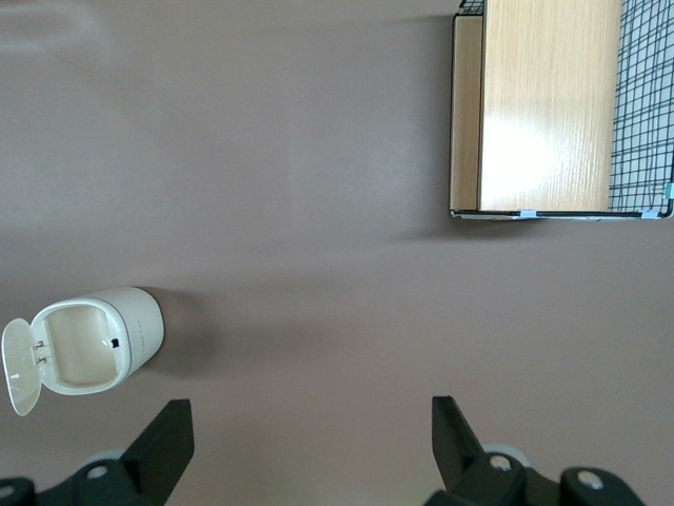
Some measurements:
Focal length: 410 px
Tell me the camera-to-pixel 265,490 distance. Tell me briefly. The camera sees pixel 265,490 at a depth of 693 mm.
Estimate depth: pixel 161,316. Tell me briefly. Seen from the camera, pixel 161,316 lies at a depth of 664 mm.
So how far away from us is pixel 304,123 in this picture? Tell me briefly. Pixel 304,123 lies at roughly 627 mm from the camera.
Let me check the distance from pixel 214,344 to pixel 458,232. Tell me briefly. The 3D distance between pixel 214,344 and pixel 458,232 comes to 435 mm.
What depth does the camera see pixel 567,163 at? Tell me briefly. The range from the camera to pixel 567,163 is 480 mm.
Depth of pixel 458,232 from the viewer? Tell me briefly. Looking through the camera, pixel 458,232 is about 639 mm away.
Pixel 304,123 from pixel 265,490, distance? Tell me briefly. Pixel 304,123 and pixel 265,490 sit about 616 mm from each other.
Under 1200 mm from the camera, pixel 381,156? yes
